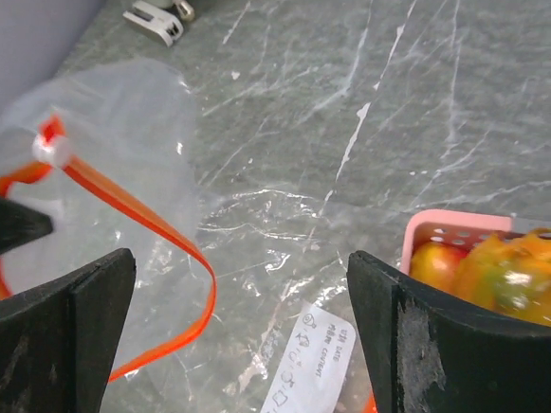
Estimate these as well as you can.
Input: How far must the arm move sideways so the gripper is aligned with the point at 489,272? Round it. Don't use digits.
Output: right twelve centimetres
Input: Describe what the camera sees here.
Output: Two dark gripper fingers reach in from the bottom of the view over a grey, white-veined surface. A translucent sheet-like item with an orange edge is on the left, and a container with colourful things in it is on the right. A pale item with small printed drawings lies between the fingers, and a small white and metallic object is near the top left.
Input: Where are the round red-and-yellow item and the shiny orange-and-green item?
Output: They are in the pink container on the right.
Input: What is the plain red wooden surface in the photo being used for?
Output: It isn't red wood; it's grey with white marble-like veins.
